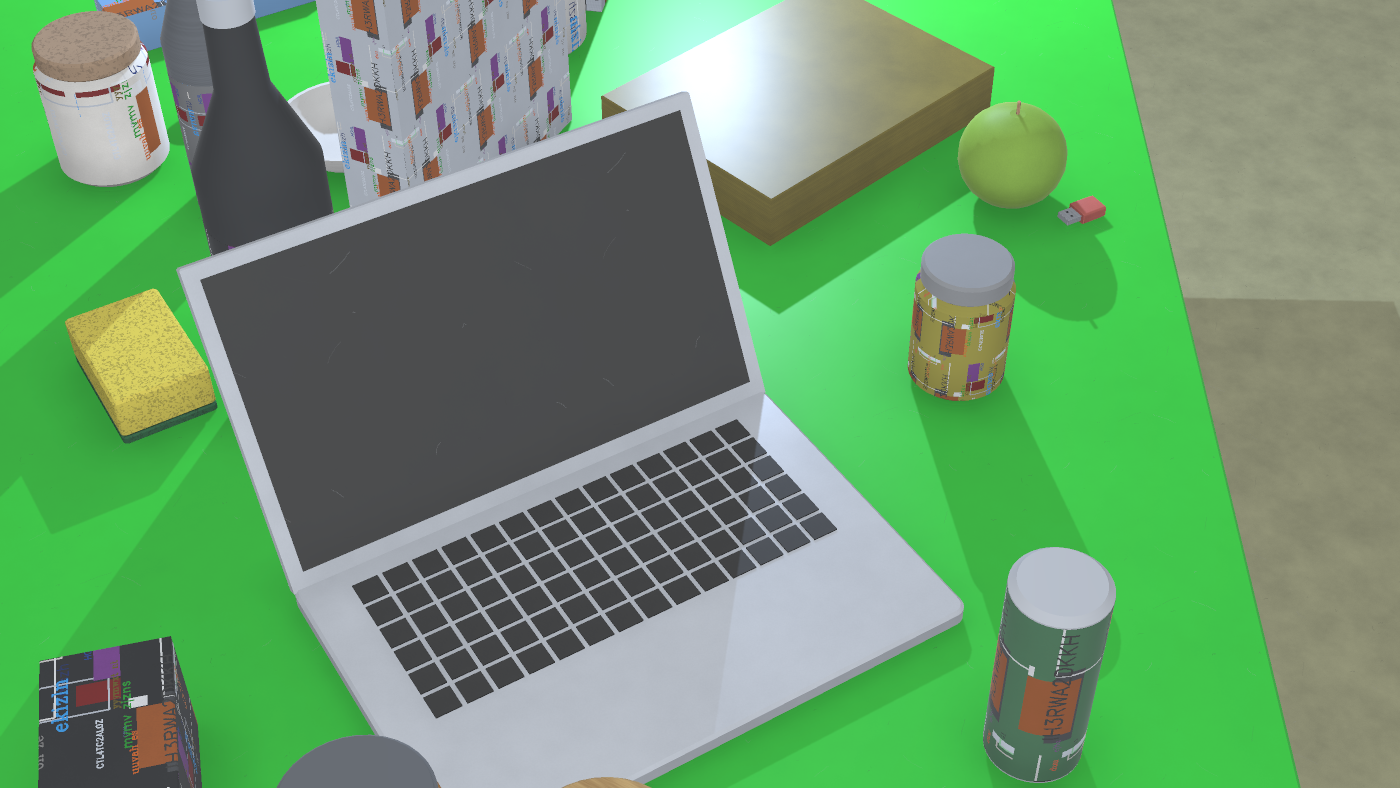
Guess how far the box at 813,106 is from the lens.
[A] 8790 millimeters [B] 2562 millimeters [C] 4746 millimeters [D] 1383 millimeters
[D]
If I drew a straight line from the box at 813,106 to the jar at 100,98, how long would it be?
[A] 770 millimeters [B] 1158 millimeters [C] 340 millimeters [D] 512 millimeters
[D]
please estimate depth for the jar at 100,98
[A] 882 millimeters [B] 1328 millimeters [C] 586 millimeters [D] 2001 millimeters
[B]
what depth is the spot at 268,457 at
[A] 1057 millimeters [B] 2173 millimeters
[A]
